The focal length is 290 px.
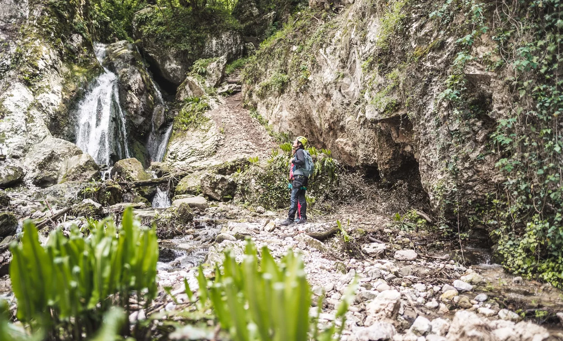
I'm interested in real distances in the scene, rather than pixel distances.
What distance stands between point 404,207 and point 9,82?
1385 cm

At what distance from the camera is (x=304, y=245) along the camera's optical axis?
16.2ft

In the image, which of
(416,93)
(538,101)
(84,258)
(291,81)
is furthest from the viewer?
(291,81)

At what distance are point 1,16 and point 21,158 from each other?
652 cm

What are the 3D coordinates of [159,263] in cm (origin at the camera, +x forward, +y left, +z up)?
(467, 193, -148)

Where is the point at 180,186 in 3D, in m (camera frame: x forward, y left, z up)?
(10.26, 3.52, -0.57)

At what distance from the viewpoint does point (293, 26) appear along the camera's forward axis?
527 inches

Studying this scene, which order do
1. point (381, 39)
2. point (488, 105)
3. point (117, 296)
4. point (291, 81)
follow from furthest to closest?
1. point (291, 81)
2. point (381, 39)
3. point (488, 105)
4. point (117, 296)

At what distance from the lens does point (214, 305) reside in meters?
1.27

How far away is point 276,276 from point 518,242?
4.03 meters

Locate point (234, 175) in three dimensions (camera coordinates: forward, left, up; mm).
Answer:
(10250, 1623, -189)

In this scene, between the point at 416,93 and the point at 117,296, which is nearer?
the point at 117,296

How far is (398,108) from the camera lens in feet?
20.5

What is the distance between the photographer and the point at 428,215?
600 centimetres

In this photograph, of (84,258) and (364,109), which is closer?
(84,258)

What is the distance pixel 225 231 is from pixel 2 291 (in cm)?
324

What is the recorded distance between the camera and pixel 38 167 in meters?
9.31

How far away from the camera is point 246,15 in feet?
62.1

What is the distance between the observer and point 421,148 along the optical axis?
5.59 meters

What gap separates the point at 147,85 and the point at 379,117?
1290 centimetres

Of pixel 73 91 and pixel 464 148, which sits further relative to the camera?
pixel 73 91

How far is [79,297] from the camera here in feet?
4.52

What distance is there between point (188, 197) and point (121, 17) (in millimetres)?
15678
